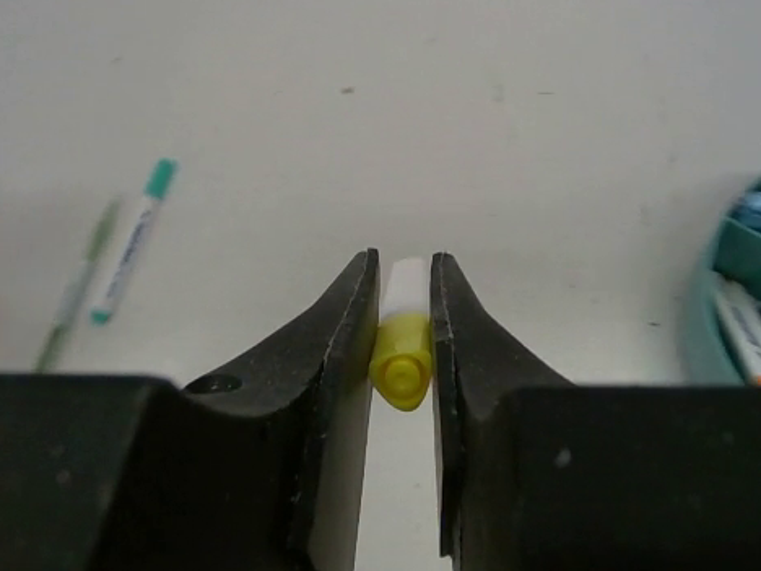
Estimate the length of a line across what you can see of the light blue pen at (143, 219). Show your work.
True size: about 12.4 cm
Edge pixels: (98, 322), (170, 160)
Size in pixels = sqrt((170 - 98)^2 + (322 - 160)^2) = 177 px
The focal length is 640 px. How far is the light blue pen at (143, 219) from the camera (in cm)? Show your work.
Depth = focal length * true size / size in pixels = 640 * 12.4 / 177 = 44.8 cm
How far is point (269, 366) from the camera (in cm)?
8.3
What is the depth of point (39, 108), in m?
0.518
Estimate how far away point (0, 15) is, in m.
0.570
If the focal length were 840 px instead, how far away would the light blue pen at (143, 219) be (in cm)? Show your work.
Depth = focal length * true size / size in pixels = 840 * 12.4 / 177 = 58.8 cm
